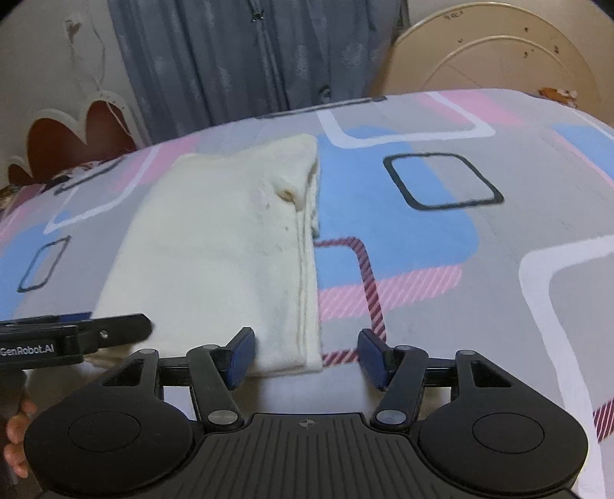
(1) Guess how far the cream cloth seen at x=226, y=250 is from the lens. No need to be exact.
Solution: 19cm
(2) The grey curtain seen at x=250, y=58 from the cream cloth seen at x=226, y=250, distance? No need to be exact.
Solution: 127cm
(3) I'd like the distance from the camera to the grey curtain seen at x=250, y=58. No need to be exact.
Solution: 103cm
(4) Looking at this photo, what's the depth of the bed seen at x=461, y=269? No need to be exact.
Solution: 18cm
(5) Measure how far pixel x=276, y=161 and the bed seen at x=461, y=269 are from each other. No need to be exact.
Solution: 19cm
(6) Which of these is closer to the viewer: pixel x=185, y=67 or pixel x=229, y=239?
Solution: pixel x=229, y=239
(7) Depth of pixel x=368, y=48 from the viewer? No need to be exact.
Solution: 94cm
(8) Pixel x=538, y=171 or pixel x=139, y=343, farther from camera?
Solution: pixel x=538, y=171
